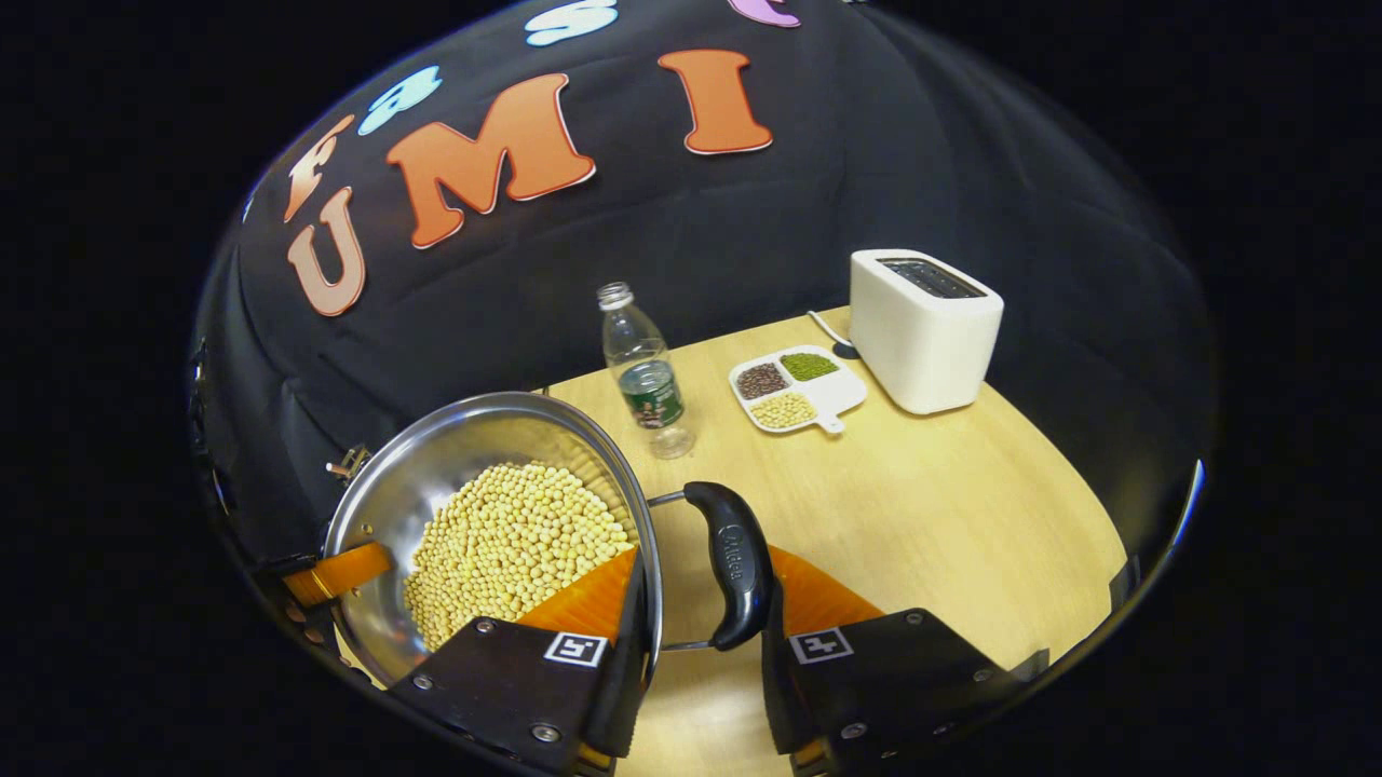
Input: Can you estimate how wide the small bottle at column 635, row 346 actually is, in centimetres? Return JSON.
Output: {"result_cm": 5.4}
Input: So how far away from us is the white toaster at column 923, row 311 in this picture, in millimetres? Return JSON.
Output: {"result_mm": 278}
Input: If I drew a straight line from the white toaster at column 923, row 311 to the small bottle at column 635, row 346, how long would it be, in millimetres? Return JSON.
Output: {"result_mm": 283}
